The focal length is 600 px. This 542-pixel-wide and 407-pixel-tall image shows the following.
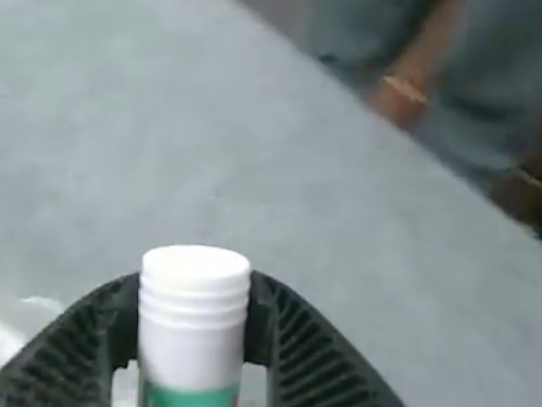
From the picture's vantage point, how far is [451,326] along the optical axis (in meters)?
0.42

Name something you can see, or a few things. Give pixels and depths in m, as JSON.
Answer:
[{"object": "white ribbed cap", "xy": [193, 315], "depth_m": 0.117}]

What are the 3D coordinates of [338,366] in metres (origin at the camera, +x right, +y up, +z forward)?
(0.011, -0.027, 0.102)

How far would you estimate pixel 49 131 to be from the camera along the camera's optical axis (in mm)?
448

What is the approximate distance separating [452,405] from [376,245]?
0.379 feet

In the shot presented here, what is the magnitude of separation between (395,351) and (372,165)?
0.15 meters

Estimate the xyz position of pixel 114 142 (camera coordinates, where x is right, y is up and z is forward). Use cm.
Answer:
(-11.9, 4.6, 45.3)

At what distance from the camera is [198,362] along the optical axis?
4.70 inches

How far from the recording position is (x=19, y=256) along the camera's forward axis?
389mm

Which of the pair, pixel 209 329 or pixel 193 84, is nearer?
pixel 209 329

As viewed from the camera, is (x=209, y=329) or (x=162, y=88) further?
(x=162, y=88)

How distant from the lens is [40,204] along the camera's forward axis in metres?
0.41

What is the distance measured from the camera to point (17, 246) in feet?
1.29

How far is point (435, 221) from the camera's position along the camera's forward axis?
465 mm

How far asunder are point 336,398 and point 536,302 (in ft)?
1.28

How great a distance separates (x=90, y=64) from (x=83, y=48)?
19mm

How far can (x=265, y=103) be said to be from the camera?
501 mm
